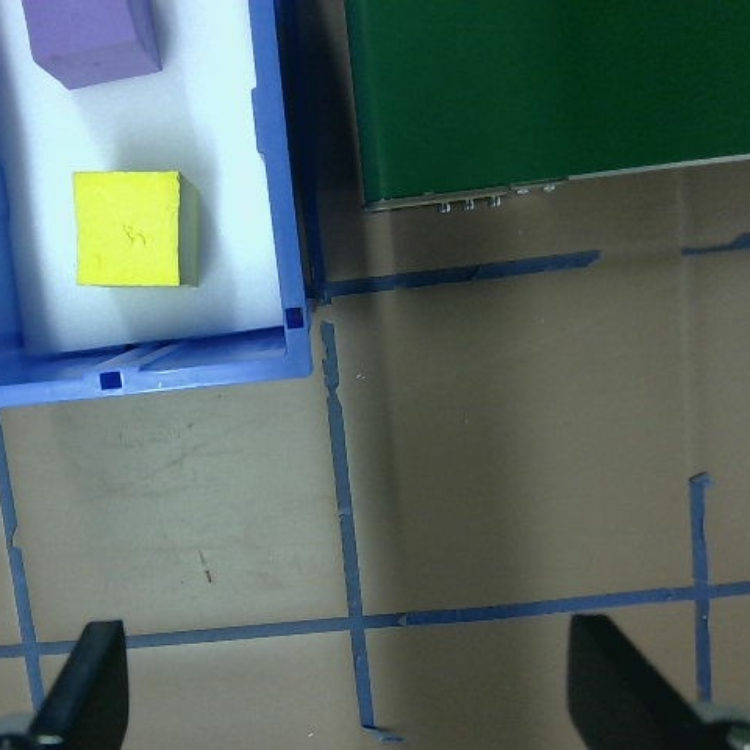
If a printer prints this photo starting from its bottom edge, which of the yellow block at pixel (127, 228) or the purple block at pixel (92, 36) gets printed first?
the yellow block

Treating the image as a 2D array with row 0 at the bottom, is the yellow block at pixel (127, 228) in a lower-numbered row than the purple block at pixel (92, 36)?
yes

